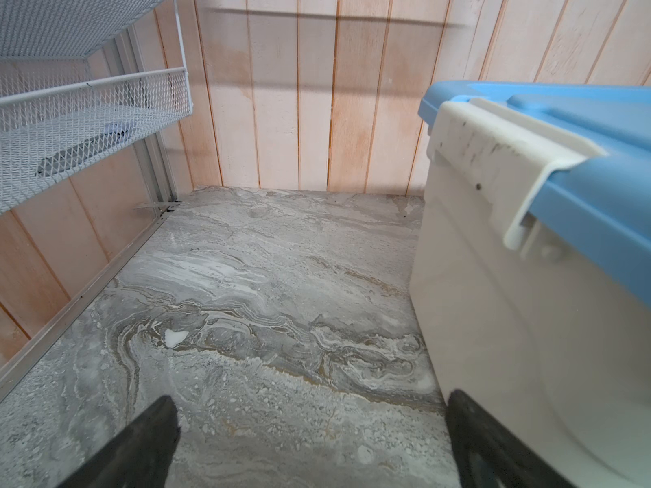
### Tell me how to nudge the arm so it's aiming right at the blue lid. I need it in cm. Number only. Positive means right and up.
(8.1, 6.6)

### how far in front of the tool tip is the marble, along the approach
I need it in cm. Number only.
15.2

### How far is the marble laterally from where the fingertips are? I need it in cm. Number only. Positive means right.
-5.2

